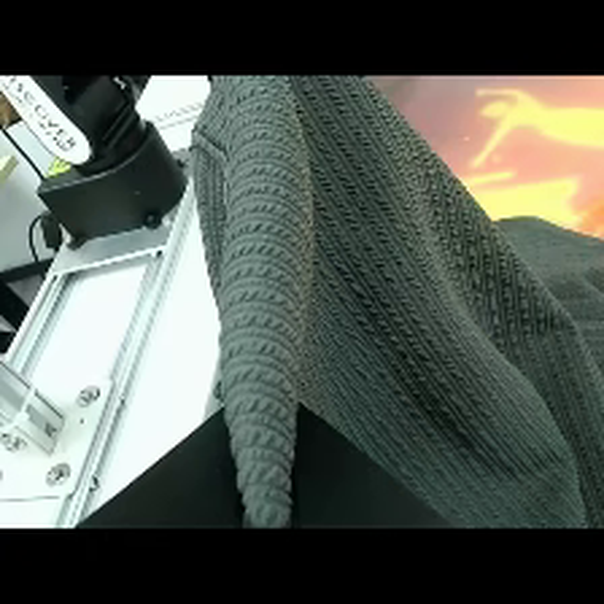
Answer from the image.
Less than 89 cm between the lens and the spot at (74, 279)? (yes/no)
yes
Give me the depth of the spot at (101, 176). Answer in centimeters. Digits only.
64.7
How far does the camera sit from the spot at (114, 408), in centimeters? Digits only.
52.7
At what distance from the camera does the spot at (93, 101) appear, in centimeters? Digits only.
61.7
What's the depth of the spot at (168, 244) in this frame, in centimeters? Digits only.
64.5
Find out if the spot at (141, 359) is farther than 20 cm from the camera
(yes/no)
yes
